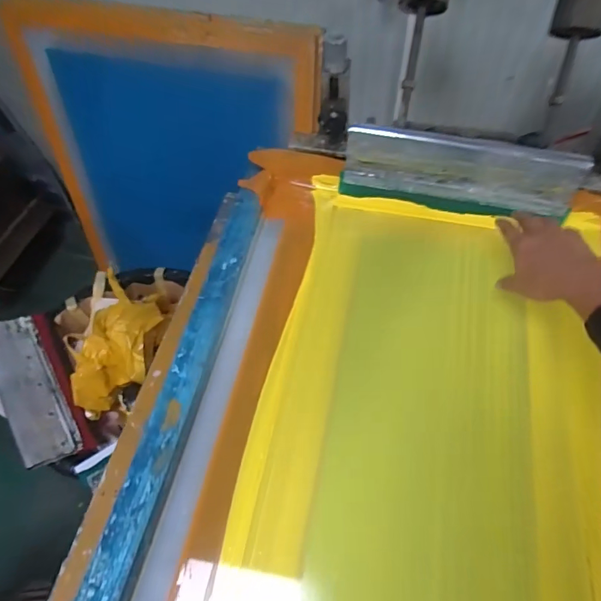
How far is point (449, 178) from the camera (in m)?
0.600
